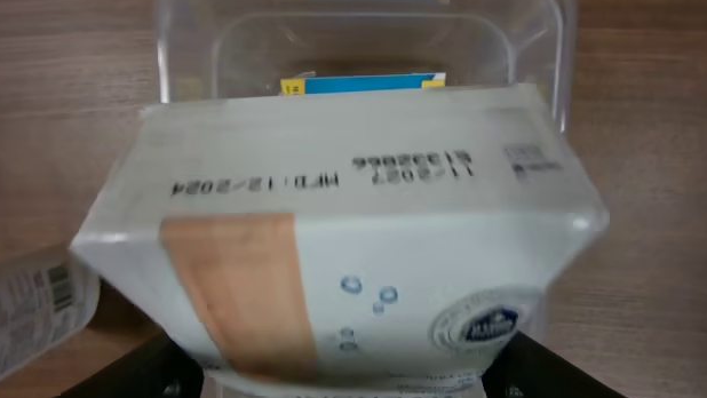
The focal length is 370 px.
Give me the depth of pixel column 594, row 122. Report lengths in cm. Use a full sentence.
The camera is separated from pixel column 594, row 122 by 21 cm.

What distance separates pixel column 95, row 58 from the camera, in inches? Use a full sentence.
From where the picture was taken, pixel column 95, row 58 is about 9 in away.

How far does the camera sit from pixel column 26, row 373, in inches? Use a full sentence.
The distance from the camera to pixel column 26, row 373 is 10 in.

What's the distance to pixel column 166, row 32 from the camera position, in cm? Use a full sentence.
Pixel column 166, row 32 appears at a camera distance of 22 cm.

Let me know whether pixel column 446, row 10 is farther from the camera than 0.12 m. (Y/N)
Y.

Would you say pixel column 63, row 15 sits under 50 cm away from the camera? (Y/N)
Y.

